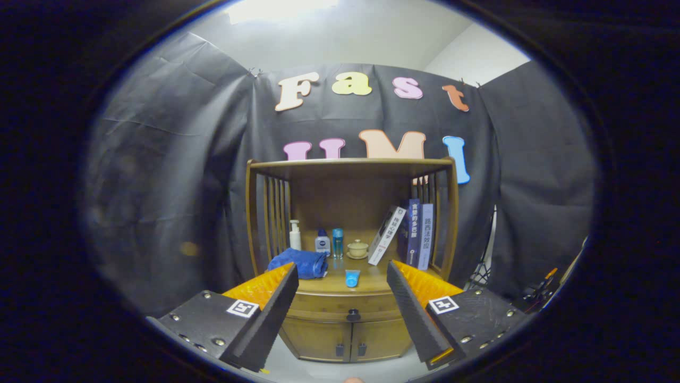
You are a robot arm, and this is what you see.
<question>Is pixel <356, 194> nearer to the point the photo was taken from than pixel <409, 298>? Return JSON.</question>
<answer>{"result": false}</answer>
<question>Between pixel <409, 298> and pixel <384, 87>, what's the distance? (in millimetres) No need to be exact. Return JSON.</question>
<answer>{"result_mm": 1102}</answer>
<question>If you stretched a string from pixel <214, 216> straight to pixel <356, 194>, how long would it be? (in millimetres) No need to be exact. Return JSON.</question>
<answer>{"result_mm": 727}</answer>
<question>Please estimate how far pixel <317, 119> lies from pixel <373, 77>. (in millimetres) No need to be exact. Return JSON.</question>
<answer>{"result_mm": 496}</answer>
<question>Out of pixel <298, 252> and pixel <214, 216>, which is closer in? Return JSON.</question>
<answer>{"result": "pixel <298, 252>"}</answer>
<question>what is distance of pixel <384, 87> to the camera
(in millimetres) No need to be exact. Return JSON.</question>
<answer>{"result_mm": 799}</answer>
<question>please estimate depth for pixel <317, 119>
(in millimetres) No need to be exact. Return JSON.</question>
<answer>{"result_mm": 826}</answer>
<question>What is the depth value of pixel <373, 77>? (in millimetres) No need to be exact. Return JSON.</question>
<answer>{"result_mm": 805}</answer>
